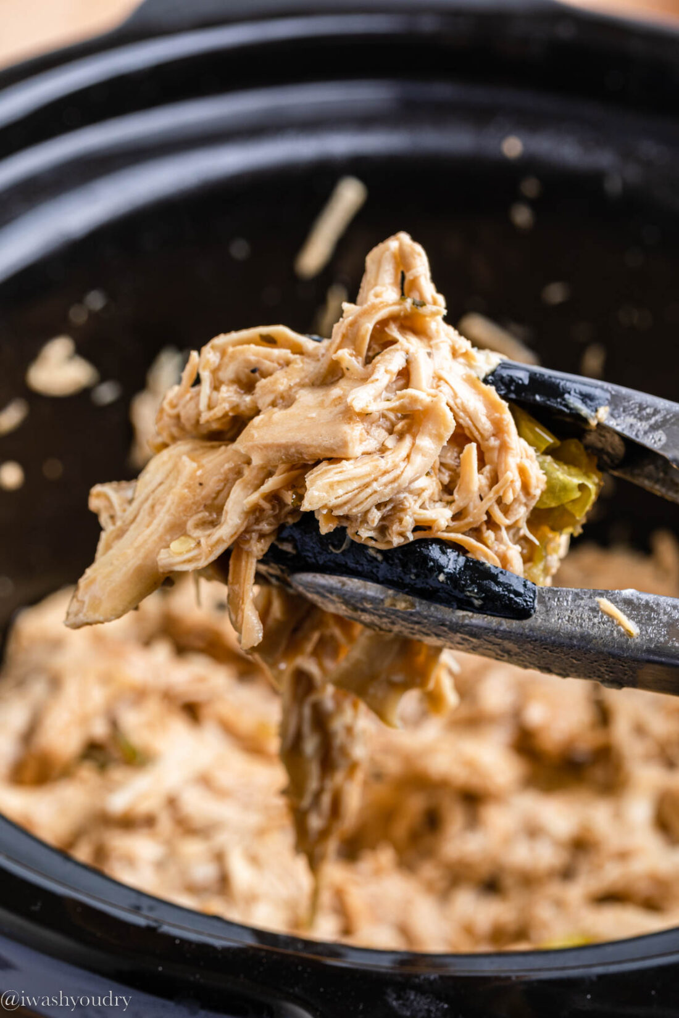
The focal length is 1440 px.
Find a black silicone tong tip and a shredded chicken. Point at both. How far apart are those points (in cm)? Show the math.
Black silicone tong tip: pixel (402, 570), depth ≈ 28.9 cm
Shredded chicken: pixel (342, 467), depth ≈ 27.8 cm
Difference across the image ≈ 2.4 cm
Depth difference = 28.9 - 27.8 = 1.1 cm
Distance = √(difference across the image² + depth difference²) = √(2.4² + 1.1²) = 2.6 cm
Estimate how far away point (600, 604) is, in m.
0.280
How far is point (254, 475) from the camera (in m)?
0.295
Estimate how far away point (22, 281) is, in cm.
43.2
